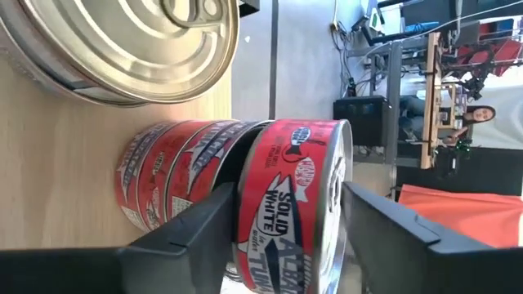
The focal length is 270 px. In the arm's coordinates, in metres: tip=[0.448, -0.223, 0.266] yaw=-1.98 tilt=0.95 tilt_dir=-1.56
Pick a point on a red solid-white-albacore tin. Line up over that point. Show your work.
Red solid-white-albacore tin: pixel (290, 205)
Going straight down, the gripper lands at: (140, 170)
Error right in the picture ≈ -0.016 m, after correcting for the viewing angle (in raw pixels, the point is right of the landing spot)
Error up in the picture ≈ 0.000 m
Picture right, in the arm's axes = (cos(yaw), sin(yaw)) = (cos(-1.98), sin(-1.98)) = (-0.398, -0.917)
Picture up, in the arm's axes = (-sin(yaw), cos(yaw)) = (0.917, -0.398)
Move = error right * picture right + error up * picture up = -0.016 * (-0.398, -0.917) + 0.000 * (0.917, -0.398) = (0.006, 0.015) m
New position = tip + move = (0.448, -0.223) + (0.006, 0.015) = (0.454, -0.208) m
Distance to move = sqrt(0.006^2 + 0.015^2) = 0.016 m
Lined up to begin with (within 0.02 m)? 0.016 < 0.02, so yes
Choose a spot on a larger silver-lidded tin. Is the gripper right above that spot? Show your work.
Larger silver-lidded tin: pixel (123, 44)
Going straight down, the gripper lands at: (140, 170)
Error right in the picture ≈ -0.051 m
Error up in the picture ≈ 0.054 m
Picture right, in the arm's axes = (cos(yaw), sin(yaw)) = (cos(-1.98), sin(-1.98)) = (-0.398, -0.917)
Picture up, in the arm's axes = (-sin(yaw), cos(yaw)) = (0.917, -0.398)
Move = error right * picture right + error up * picture up = -0.051 * (-0.398, -0.917) + 0.054 * (0.917, -0.398) = (0.070, 0.025) m
New position = tip + move = (0.448, -0.223) + (0.070, 0.025) = (0.518, -0.198) m
Distance to move = sqrt(0.070^2 + 0.025^2) = 0.074 m
Lined up (within 0.02 m)? 0.074 >= 0.02, so no
